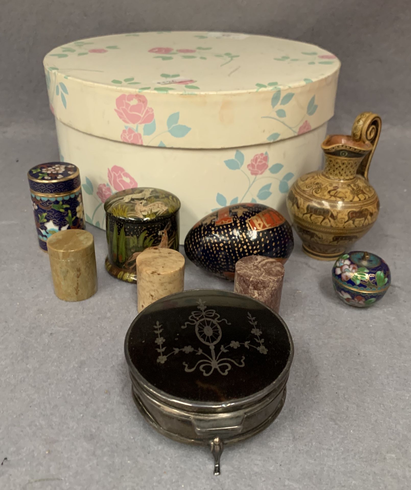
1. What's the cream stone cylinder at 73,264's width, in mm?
30 mm
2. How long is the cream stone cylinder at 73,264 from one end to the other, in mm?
48 mm
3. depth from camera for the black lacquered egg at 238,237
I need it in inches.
19.8 in
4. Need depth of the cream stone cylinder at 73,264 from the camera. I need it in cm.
49.8 cm
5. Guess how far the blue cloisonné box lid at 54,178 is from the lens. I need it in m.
0.533 m
